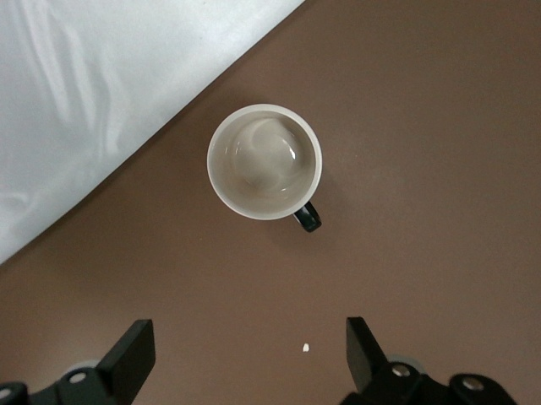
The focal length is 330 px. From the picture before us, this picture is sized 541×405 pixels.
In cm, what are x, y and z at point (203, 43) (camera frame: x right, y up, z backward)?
(-7.1, 16.4, -33.1)

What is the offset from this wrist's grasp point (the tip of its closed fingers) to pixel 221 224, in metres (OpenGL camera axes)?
(-0.046, 0.036, -0.203)

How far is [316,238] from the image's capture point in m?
0.363

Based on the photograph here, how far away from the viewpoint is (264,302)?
380 mm

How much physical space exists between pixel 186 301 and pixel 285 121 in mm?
236

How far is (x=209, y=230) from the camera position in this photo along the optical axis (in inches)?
14.50

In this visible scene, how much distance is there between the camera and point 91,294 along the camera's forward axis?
0.390 m

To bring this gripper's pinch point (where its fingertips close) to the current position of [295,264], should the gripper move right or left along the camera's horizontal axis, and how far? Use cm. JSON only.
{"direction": "right", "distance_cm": 3.7}

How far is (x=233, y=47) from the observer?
0.331 m

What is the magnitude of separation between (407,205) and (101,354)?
407mm

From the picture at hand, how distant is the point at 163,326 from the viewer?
392 mm

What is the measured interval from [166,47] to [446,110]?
29.3cm

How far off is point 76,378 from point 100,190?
0.998ft

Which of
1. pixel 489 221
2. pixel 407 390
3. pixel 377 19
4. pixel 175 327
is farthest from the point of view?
pixel 175 327

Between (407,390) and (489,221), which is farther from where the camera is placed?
(489,221)

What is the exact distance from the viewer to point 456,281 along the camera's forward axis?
363 millimetres

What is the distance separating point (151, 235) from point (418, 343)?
1.095 feet

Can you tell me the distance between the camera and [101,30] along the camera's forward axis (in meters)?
0.334

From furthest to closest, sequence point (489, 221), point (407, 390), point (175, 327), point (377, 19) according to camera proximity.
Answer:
point (175, 327), point (489, 221), point (377, 19), point (407, 390)

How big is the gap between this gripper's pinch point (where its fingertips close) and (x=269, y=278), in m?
0.212

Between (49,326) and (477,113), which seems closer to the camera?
(477,113)

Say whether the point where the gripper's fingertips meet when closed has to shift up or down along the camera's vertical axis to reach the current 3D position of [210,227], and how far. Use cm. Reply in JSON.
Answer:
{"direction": "up", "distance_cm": 3.3}

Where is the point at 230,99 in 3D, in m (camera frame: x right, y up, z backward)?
(-0.044, 0.109, -0.342)

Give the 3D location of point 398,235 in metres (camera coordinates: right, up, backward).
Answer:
(0.138, -0.035, -0.357)

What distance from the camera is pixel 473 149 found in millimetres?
336

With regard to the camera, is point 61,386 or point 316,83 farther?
point 316,83

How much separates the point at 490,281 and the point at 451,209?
95mm
